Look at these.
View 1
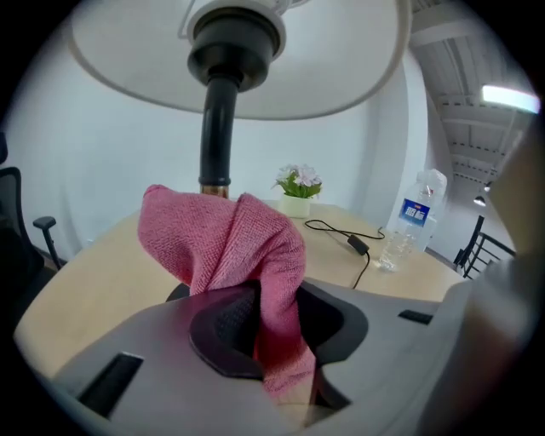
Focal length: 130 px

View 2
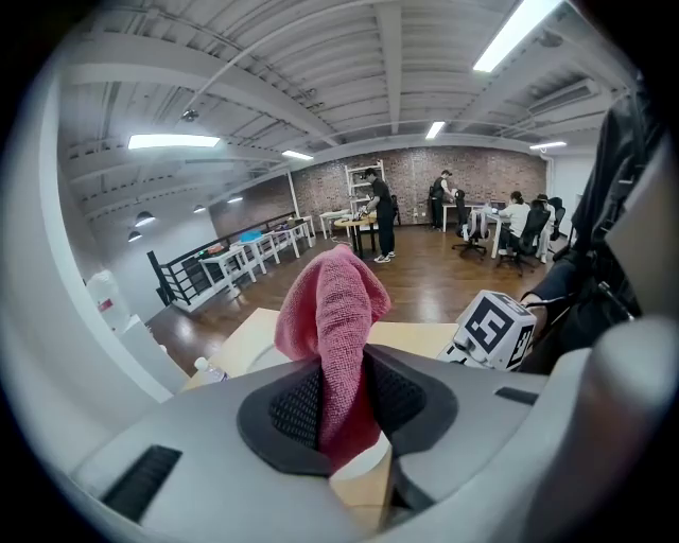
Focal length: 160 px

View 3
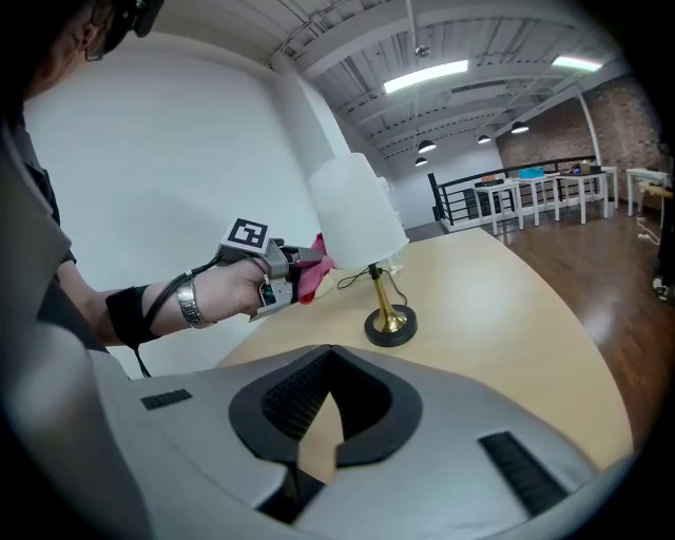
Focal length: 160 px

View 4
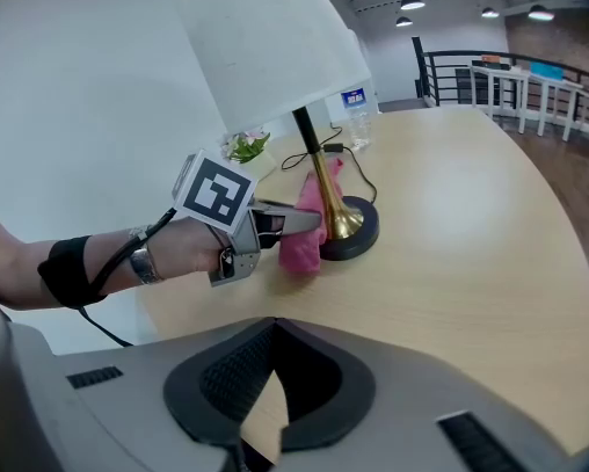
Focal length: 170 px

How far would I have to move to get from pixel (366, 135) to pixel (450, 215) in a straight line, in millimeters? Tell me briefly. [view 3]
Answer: roughly 3331 millimetres
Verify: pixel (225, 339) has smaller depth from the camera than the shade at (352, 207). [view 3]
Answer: No.
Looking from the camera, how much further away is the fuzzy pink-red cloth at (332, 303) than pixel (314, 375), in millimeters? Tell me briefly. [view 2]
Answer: Around 21 millimetres, I think.
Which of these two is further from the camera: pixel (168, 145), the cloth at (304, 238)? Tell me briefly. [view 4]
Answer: I'd go with pixel (168, 145).
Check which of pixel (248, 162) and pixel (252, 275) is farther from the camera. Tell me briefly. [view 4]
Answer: The farther one is pixel (248, 162).
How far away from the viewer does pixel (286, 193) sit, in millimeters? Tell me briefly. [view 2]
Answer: It's 5220 millimetres away.
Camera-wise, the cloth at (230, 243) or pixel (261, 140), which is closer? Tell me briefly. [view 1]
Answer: Going with the cloth at (230, 243).
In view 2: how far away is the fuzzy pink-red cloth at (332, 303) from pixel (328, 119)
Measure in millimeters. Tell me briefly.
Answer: 4235 millimetres or so.
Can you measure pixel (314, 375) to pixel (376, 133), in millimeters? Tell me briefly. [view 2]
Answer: That's roughly 5253 millimetres.
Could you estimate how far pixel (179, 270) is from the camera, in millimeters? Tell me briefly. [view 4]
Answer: That's 184 millimetres.
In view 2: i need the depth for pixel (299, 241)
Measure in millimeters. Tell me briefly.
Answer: 5342 millimetres from the camera.
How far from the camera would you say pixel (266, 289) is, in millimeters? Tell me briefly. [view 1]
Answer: Somewhere near 82 millimetres.
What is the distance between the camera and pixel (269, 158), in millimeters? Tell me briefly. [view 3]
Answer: Roughly 918 millimetres.
